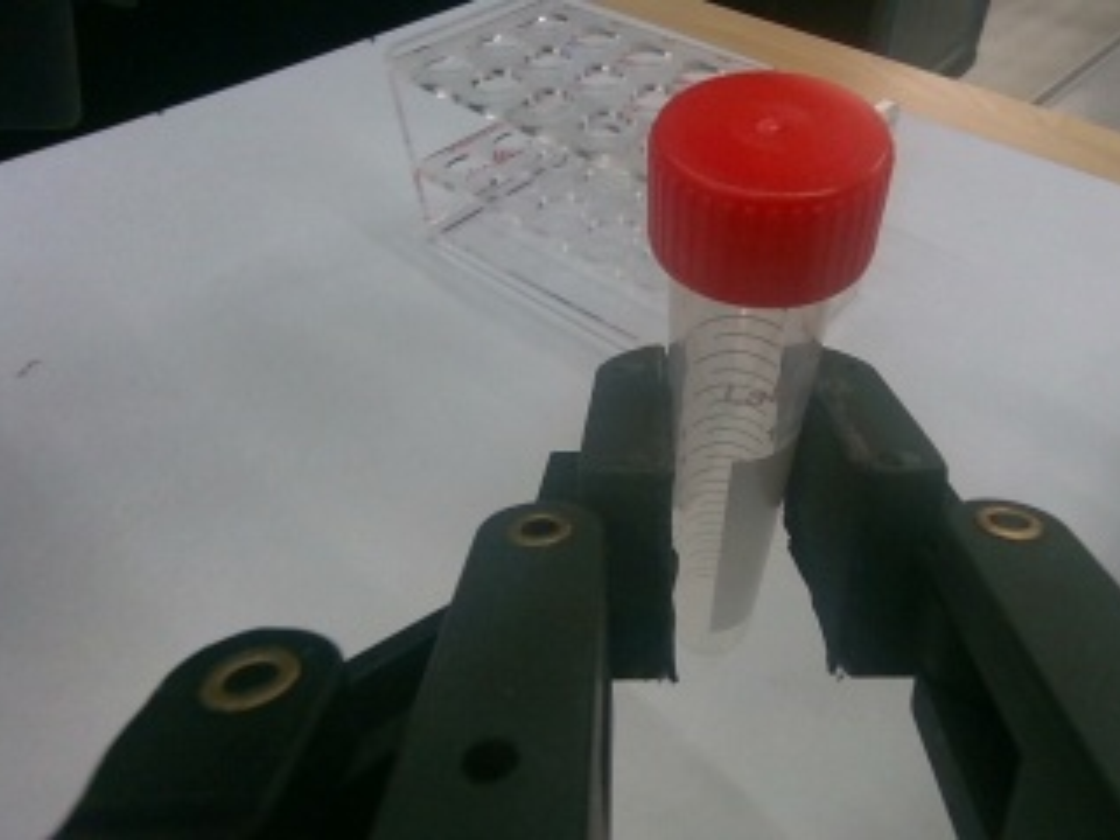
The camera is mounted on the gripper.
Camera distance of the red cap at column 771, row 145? approx. 0.06 m
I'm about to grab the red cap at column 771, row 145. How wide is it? approx. 0.02 m
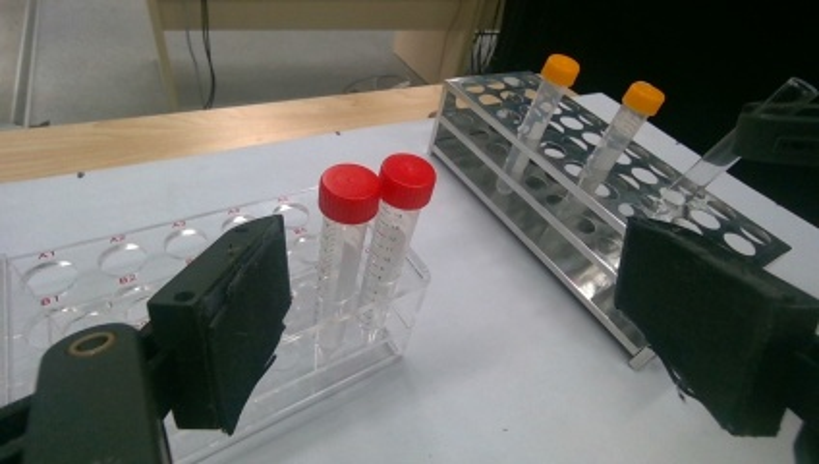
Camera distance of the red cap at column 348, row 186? approx. 0.14 m
